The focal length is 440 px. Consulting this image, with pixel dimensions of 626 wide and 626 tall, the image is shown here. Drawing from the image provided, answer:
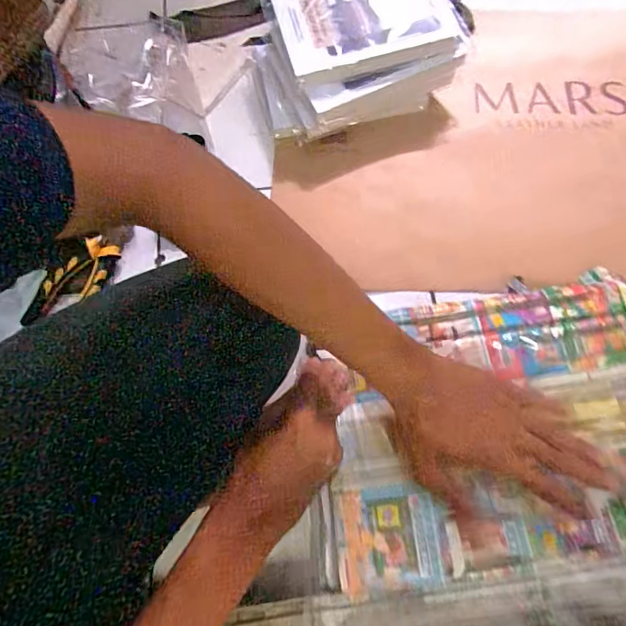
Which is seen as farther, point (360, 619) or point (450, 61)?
point (450, 61)

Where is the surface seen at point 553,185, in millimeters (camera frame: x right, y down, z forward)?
(302, -162, 510)

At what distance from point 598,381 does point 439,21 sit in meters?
0.41

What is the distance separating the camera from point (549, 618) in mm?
384

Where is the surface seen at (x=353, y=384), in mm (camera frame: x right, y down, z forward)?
(40, 61, 425)

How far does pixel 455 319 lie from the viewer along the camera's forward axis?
0.43m

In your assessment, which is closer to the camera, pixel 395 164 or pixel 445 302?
pixel 445 302

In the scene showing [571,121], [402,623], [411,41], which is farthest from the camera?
[571,121]

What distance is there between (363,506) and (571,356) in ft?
0.78

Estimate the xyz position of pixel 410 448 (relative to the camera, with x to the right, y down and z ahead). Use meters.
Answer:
(0.087, 0.112, 0.402)

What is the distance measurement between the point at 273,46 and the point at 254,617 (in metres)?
0.59

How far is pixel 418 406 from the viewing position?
39.3 centimetres

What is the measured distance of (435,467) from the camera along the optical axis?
0.40m

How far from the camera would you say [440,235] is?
0.52 m

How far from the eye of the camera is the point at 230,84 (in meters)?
0.55

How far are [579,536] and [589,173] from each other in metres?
0.40

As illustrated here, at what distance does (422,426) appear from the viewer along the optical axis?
0.40 meters

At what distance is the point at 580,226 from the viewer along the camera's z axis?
0.51m

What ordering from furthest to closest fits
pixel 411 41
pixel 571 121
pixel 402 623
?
pixel 571 121 > pixel 411 41 > pixel 402 623

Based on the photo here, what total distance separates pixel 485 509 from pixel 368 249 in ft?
0.93

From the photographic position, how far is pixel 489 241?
52.0cm

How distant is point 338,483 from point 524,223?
36.6 centimetres
